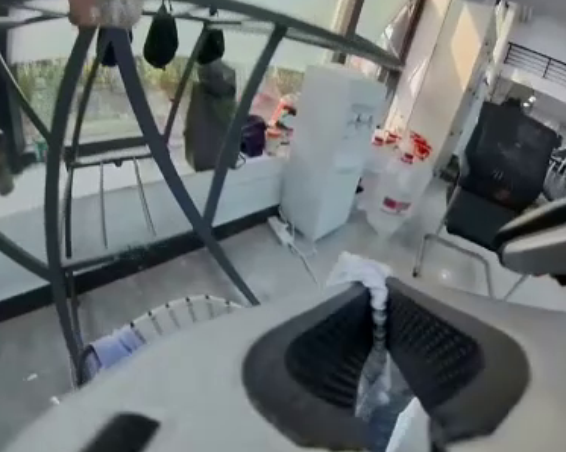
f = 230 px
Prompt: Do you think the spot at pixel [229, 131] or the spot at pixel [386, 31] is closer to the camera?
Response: The spot at pixel [229, 131].

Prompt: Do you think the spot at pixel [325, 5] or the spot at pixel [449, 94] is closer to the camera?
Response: The spot at pixel [325, 5].

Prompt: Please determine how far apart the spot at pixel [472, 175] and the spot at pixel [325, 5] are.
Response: About 1354 mm.

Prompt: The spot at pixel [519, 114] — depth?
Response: About 642 mm.

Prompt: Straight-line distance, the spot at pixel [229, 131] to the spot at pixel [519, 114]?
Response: About 1351 mm.

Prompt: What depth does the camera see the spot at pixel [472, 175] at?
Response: About 891 mm.

